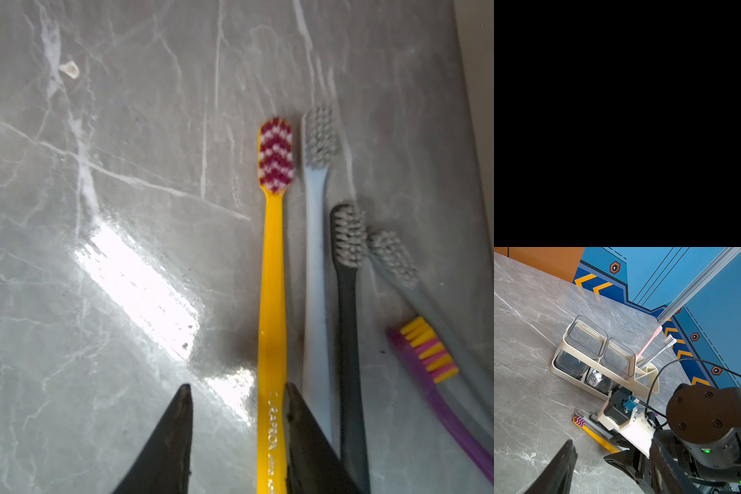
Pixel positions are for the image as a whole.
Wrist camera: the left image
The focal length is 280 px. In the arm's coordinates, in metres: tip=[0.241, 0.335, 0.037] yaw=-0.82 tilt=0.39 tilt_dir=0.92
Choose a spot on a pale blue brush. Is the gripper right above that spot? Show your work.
Pale blue brush: at (317, 299)
Where the gripper would land: (242, 364)
Gap right in the picture ≈ 0.029 m
Gap up in the picture ≈ 0.027 m
Picture right, in the arm's axes = (cos(yaw), sin(yaw)) = (cos(-0.82), sin(-0.82)) = (0.682, -0.731)
Picture up, in the arm's axes = (-sin(yaw), cos(yaw)) = (0.731, 0.682)
Move = gap right × picture right + gap up × picture up = 0.029 × (0.682, -0.731) + 0.027 × (0.731, 0.682) = (0.040, -0.003) m
Target = tip + move = (0.241, 0.335) + (0.040, -0.003) = (0.281, 0.332) m
Distance to move = √(0.040² + (-0.003)²) = 0.040 m
Lined up (within 0.02 m)? 0.040 ≥ 0.02, so no
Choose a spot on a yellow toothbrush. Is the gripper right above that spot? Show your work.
Yellow toothbrush: at (272, 278)
Where the gripper would land: (242, 364)
Gap right in the picture ≈ 0.011 m
Gap up in the picture ≈ 0.036 m
Picture right, in the arm's axes = (cos(yaw), sin(yaw)) = (cos(-0.82), sin(-0.82)) = (0.682, -0.731)
Picture up, in the arm's axes = (-sin(yaw), cos(yaw)) = (0.731, 0.682)
Move = gap right × picture right + gap up × picture up = 0.011 × (0.682, -0.731) + 0.036 × (0.731, 0.682) = (0.034, 0.017) m
Target = tip + move = (0.241, 0.335) + (0.034, 0.017) = (0.275, 0.352) m
Distance to move = √(0.034² + 0.017²) = 0.038 m
Lined up (within 0.02 m)? 0.038 ≥ 0.02, so no
